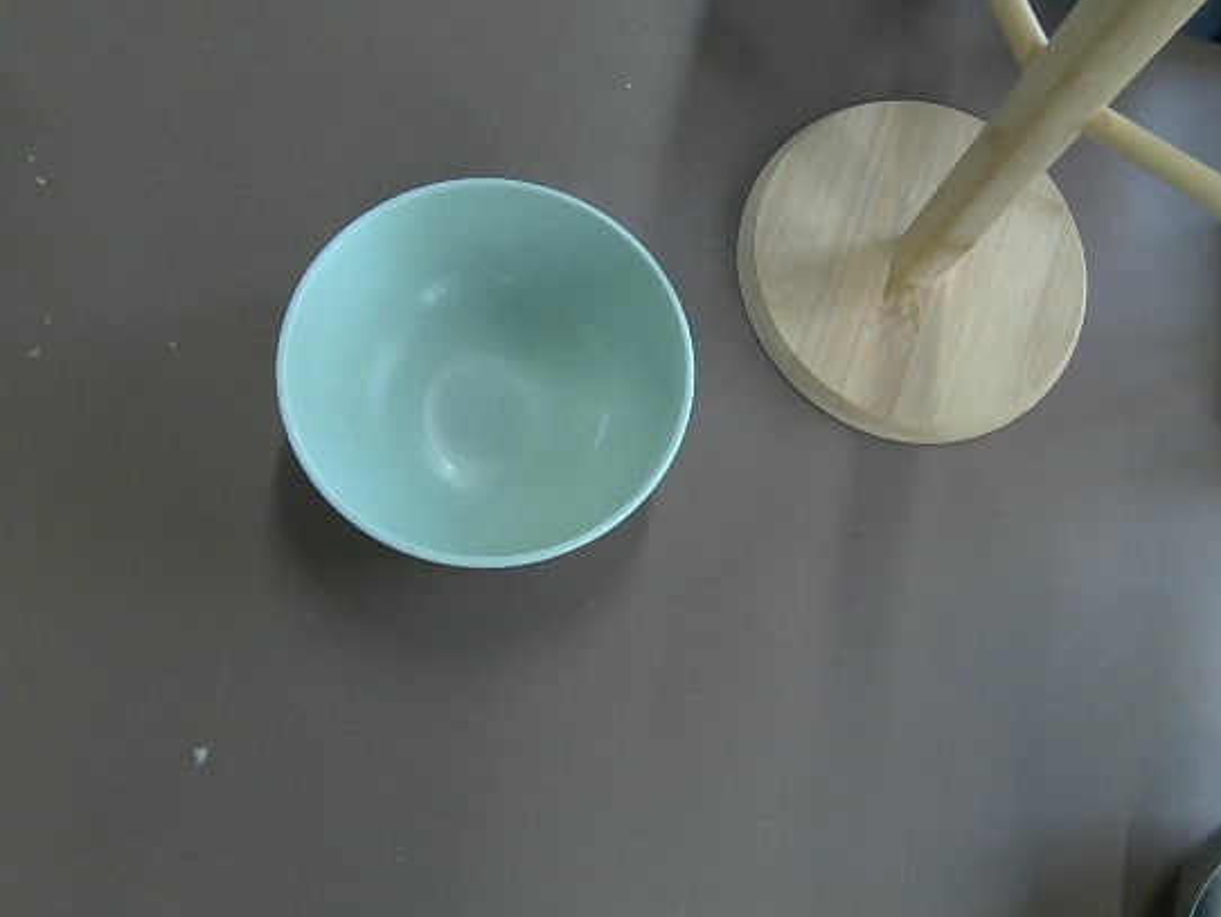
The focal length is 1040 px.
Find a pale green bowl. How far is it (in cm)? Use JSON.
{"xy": [487, 370], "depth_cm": 38.8}
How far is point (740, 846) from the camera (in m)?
0.375
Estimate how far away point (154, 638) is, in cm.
35.9
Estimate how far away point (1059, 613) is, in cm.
41.6
